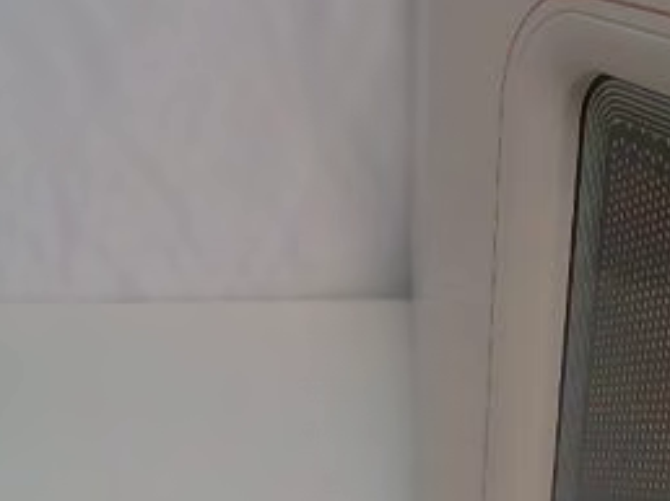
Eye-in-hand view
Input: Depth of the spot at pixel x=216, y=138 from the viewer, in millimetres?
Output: 558 millimetres
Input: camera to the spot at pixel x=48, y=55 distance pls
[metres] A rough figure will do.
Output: 0.54 metres
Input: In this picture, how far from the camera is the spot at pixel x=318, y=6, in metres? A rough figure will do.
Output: 0.53 metres
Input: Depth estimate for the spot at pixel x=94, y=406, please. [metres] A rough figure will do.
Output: 0.49 metres
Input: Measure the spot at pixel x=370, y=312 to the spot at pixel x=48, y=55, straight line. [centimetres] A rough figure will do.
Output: 21 centimetres
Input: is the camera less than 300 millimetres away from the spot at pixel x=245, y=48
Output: no
